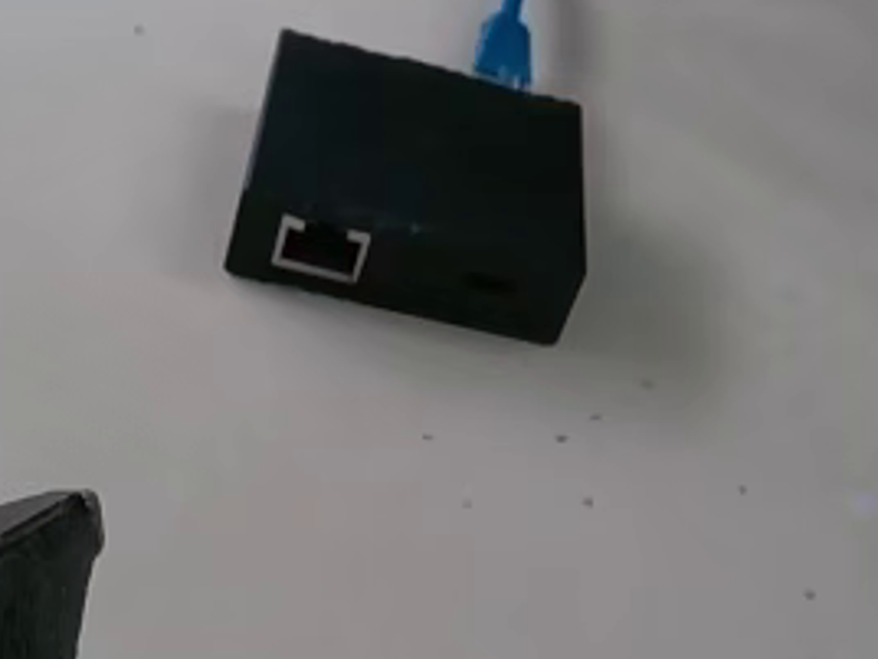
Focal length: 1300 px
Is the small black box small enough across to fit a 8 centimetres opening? yes
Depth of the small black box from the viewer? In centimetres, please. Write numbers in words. twenty-two centimetres
